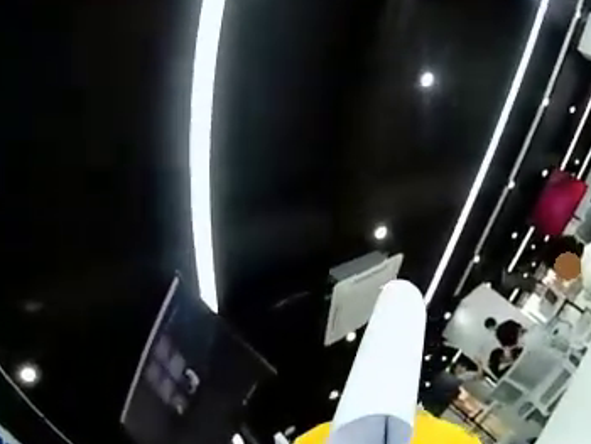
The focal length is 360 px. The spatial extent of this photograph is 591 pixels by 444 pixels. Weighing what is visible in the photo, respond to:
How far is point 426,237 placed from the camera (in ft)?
12.930

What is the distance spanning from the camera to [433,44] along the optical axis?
2.612 meters

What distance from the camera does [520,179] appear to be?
15.052 feet

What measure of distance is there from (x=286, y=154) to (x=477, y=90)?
2.132 meters

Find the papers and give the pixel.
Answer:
(380,417)

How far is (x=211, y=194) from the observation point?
198.4cm

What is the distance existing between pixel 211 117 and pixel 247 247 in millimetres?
1243

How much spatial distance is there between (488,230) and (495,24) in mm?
3239

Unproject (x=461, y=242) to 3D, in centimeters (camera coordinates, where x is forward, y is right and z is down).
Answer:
(455.8, 229.5, 26.4)

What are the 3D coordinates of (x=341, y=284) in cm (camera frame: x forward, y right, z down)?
(315.6, 41.2, 56.2)

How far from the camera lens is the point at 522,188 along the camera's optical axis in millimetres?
4761

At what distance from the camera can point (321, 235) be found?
10.233ft

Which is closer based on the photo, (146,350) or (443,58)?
(146,350)

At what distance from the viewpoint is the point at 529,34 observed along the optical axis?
292.1 centimetres

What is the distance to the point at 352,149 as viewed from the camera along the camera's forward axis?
2821 mm

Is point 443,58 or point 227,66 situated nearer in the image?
point 227,66

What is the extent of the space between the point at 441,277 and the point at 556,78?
3451 millimetres

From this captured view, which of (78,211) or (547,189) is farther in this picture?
(547,189)
